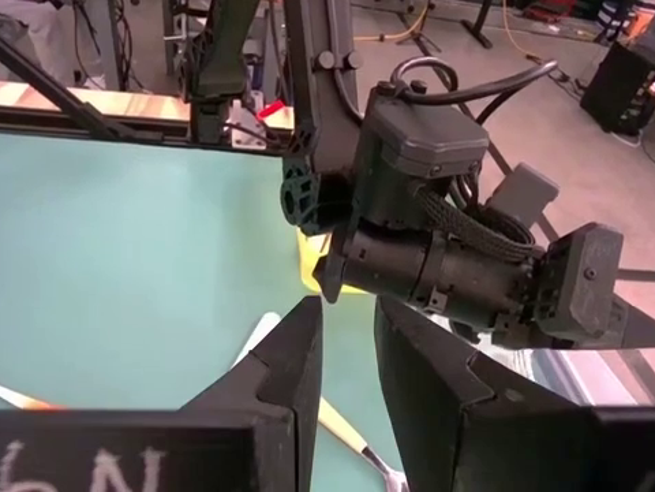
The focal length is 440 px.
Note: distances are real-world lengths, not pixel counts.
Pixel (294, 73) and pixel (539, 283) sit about 21.6 centimetres from each other.
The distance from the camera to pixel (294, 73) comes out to 31.9 centimetres.
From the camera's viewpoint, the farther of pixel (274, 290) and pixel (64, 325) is pixel (274, 290).
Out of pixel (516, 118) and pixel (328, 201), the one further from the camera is pixel (516, 118).
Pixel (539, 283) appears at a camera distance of 24.8 centimetres.
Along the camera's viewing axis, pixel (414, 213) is 25.5 centimetres out.
